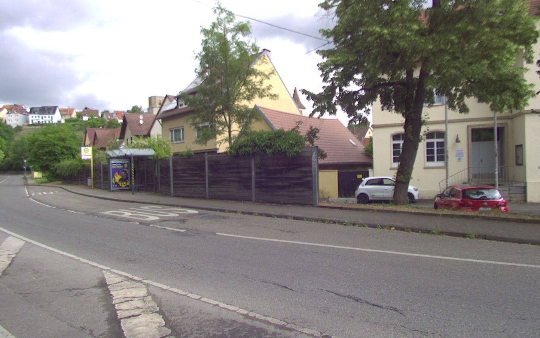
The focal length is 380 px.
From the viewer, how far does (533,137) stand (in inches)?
800

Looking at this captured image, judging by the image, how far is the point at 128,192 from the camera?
25745 mm

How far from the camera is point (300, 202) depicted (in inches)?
543

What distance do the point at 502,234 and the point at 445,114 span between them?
17.6 m

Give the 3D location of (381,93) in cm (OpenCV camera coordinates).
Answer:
(431, -285, 1513)

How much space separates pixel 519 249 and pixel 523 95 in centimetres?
780

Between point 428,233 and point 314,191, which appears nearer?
point 428,233

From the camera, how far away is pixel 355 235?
8.85m

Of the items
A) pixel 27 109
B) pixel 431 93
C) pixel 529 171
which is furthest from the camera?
pixel 27 109

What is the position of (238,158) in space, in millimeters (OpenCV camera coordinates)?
(-1339, -445, 16013)

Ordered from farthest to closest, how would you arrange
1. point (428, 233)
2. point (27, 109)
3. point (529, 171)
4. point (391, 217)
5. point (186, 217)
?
point (27, 109), point (529, 171), point (186, 217), point (391, 217), point (428, 233)

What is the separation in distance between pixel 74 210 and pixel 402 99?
1436 cm

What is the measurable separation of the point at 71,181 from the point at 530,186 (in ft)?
136

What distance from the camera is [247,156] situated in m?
15.5

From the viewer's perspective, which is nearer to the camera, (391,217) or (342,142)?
(391,217)

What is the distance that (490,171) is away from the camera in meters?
23.9

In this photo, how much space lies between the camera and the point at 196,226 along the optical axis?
420 inches

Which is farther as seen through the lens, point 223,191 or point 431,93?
point 223,191

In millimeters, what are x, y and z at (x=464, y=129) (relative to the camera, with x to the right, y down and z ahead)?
(11602, -2296, 23578)

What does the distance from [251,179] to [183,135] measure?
22.0 m

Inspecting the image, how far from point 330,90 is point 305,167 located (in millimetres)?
3469

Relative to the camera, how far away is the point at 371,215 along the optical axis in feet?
35.6

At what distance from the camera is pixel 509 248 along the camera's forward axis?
7.25 metres
